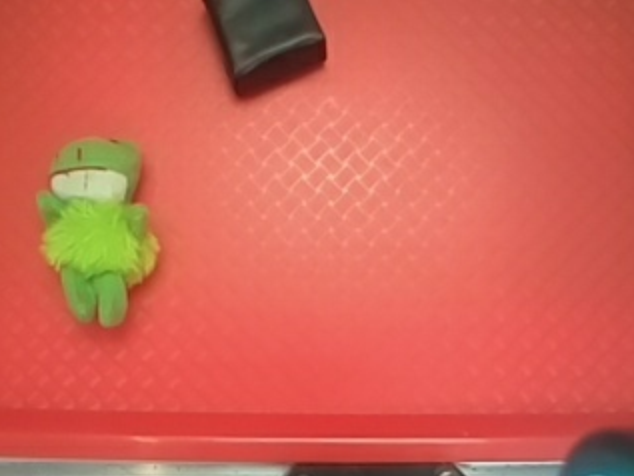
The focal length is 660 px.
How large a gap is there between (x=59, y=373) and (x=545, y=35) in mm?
260

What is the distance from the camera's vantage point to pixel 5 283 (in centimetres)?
28.0

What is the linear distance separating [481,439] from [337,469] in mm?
60

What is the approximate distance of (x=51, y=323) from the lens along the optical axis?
0.913 ft

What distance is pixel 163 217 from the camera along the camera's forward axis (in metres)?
0.286

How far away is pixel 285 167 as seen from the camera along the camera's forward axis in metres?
0.290

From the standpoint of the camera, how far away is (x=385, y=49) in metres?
0.298

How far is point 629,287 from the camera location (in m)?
0.286

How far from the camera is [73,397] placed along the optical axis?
274 mm

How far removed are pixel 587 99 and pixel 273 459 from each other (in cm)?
20.9

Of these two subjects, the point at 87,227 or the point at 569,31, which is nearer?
the point at 87,227

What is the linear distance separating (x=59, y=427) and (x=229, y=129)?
14.5 centimetres

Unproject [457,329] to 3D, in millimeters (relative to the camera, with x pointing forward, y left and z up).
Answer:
(281, -60, -39)

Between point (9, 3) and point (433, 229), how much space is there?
0.214 m

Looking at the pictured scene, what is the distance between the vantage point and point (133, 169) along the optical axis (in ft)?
0.879

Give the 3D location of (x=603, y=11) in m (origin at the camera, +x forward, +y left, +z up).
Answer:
(0.304, -0.130, 0.104)

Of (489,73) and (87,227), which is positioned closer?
(87,227)

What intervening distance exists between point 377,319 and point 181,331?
84 mm

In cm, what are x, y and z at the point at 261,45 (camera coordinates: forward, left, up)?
(27.2, 2.3, 7.8)

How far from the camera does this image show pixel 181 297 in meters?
0.281
